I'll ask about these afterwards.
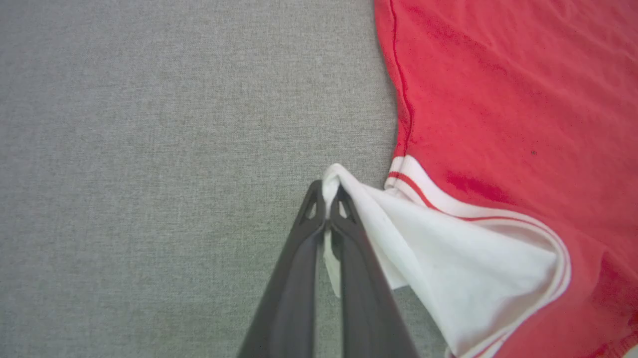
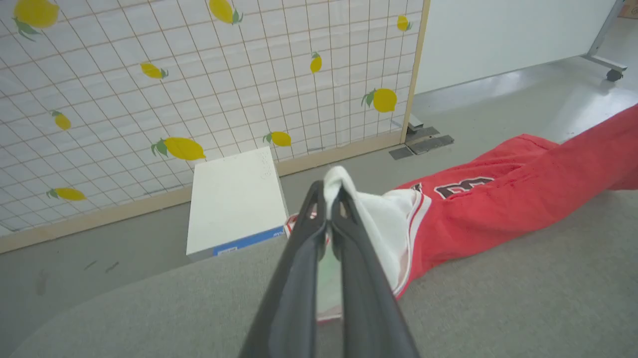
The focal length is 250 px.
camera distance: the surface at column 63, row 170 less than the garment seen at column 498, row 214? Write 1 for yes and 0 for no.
0
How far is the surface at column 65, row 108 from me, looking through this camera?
around 50.1 cm
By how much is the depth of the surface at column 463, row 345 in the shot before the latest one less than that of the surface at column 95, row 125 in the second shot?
42.6 cm
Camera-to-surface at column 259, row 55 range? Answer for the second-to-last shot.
around 16.1 cm
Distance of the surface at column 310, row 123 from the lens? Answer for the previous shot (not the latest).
around 14.9 cm
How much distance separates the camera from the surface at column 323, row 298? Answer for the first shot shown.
around 12.9 cm
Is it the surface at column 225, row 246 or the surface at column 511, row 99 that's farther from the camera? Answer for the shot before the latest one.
the surface at column 511, row 99
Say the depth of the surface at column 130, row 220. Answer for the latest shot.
around 76.7 cm
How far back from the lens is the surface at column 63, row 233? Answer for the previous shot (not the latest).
around 13.2 cm
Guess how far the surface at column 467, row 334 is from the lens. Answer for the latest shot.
around 18.2 cm
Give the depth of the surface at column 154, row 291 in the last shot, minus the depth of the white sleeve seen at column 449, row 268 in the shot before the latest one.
12.2 cm
